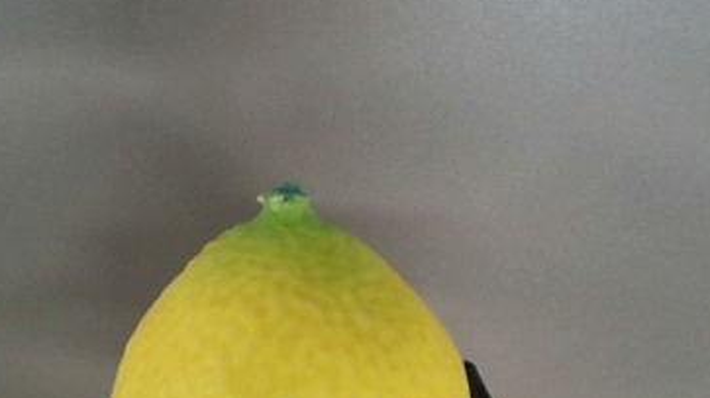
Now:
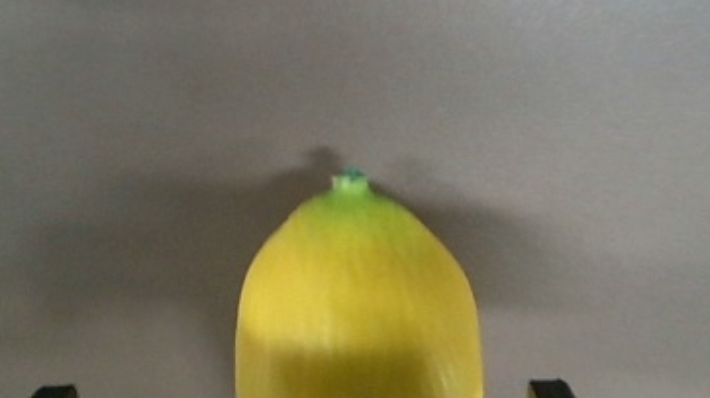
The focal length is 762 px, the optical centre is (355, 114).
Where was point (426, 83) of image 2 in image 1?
[491, 14]
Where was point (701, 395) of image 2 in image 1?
out of view
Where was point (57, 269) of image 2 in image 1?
[191, 188]
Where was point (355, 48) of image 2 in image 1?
out of view
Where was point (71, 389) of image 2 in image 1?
on the gripper
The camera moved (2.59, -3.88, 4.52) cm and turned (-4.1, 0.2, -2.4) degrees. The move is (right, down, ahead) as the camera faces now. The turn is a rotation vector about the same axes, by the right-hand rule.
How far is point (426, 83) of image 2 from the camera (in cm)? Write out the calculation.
Same point in image 1: (491, 14)
Lens distortion: small
Corrected for the turn = (491, 14) rotated by (4.1, -0.2, 2.4) degrees = (495, -36)
Disparity in y = -36 - 83 = -119 px
Pixels from centre = -36 - 114 = -150 px
Depth = (focal length * move down - pixels from centre * move ahead) / disparity = (762 * (-3.88) - (-150) * 4.52) / (-119) = (-2956.56 - (-678)) / (-119) = -2278.56 / (-119) = 19.1 cm
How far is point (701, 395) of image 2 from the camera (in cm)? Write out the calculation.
Same point in image 1: out of view, so can't triangulate
Estimated depth ≈ 21.5 cm
